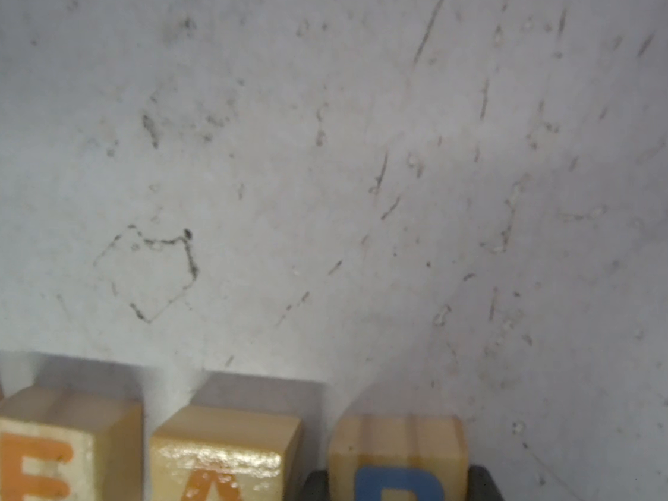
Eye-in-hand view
[request] I need the actual distance from the spot at (85, 199) to the spot at (412, 484), not the on-screen one. Measure in cm.
[reply] 9.6
[request] I need the actual distance from the spot at (488, 148) to the spot at (299, 251), not the on-screen one. Measure in cm.
[reply] 4.8
[request] I need the actual distance from the spot at (232, 415) to the spot at (33, 199), not the on-screen one. Measure in cm.
[reply] 6.8
[request] How much distance separates the camera from the spot at (480, 252), in cm?
[reply] 8.7
[request] Would you say the spot at (412, 484) lies more than 6.1 centimetres from where the camera is? Write 1 for yes and 0 for no.
[reply] 1
